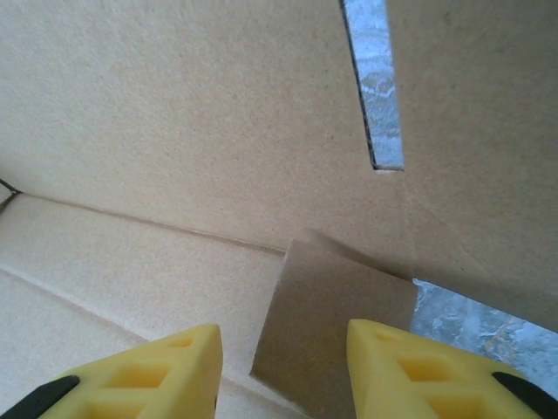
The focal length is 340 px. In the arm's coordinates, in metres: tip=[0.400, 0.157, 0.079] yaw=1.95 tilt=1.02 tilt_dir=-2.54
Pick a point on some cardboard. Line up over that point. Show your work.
Cardboard: pixel (323, 296)
Where the gripper would land: (301, 347)
Offset right in the image ≈ 0.008 m
Offset up in the image ≈ 0.015 m
Image right, in the arm's axes = (cos(yaw), sin(yaw)) = (cos(1.95), sin(1.95)) = (-0.370, 0.929)
Image up, in the arm's axes = (-sin(yaw), cos(yaw)) = (-0.929, -0.370)
Move = offset right · image right + offset up · image up = 0.008 · (-0.370, 0.929) + 0.015 · (-0.929, -0.370) = (-0.017, 0.002) m
New position = tip + move = (0.400, 0.157) + (-0.017, 0.002) = (0.383, 0.159) m
Length of the move = √((-0.017)² + 0.002²) = 0.017 m
Already lined up (within 0.02 m)? 0.017 < 0.02, so yes
